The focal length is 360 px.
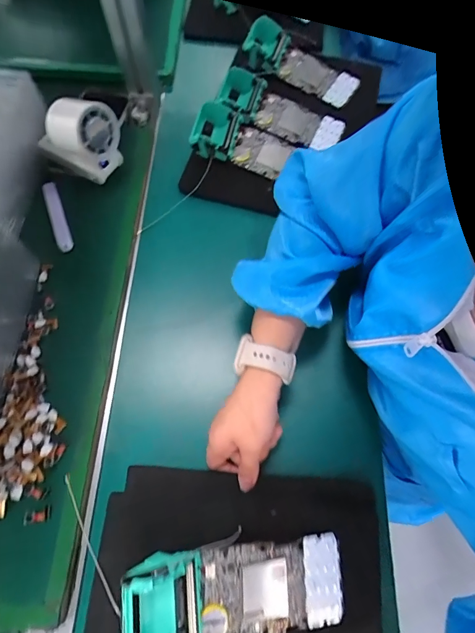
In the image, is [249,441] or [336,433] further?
[336,433]

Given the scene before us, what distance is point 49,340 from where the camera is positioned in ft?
1.344

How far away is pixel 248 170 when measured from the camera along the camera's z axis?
50.7 centimetres

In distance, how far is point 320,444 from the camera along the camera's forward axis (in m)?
0.396

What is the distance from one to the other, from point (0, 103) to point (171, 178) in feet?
0.770

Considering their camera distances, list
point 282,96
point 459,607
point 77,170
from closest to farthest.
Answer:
point 459,607 → point 77,170 → point 282,96

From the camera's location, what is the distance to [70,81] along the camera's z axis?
52.0 centimetres

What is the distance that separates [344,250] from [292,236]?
5.5 centimetres

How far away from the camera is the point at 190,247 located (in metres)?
0.566

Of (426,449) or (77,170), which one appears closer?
(426,449)

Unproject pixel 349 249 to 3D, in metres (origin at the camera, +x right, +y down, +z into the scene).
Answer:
(0.113, -0.068, 0.366)

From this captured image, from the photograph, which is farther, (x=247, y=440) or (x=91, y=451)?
(x=91, y=451)

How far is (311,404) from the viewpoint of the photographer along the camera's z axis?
16.04 inches

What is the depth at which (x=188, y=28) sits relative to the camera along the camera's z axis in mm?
616

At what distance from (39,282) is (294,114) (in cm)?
43.4

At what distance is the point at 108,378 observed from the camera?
40.8cm

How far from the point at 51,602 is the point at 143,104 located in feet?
1.973

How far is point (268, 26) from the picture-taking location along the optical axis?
59.5 centimetres

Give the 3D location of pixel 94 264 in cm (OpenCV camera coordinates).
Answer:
(-18.2, -6.6, 46.0)

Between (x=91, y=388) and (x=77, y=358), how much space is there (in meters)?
0.039

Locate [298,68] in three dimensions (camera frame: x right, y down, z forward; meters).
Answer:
(0.097, -0.395, 0.579)

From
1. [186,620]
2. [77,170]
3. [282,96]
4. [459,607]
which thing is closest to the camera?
[186,620]

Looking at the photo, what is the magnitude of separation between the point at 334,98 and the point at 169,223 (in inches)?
13.33
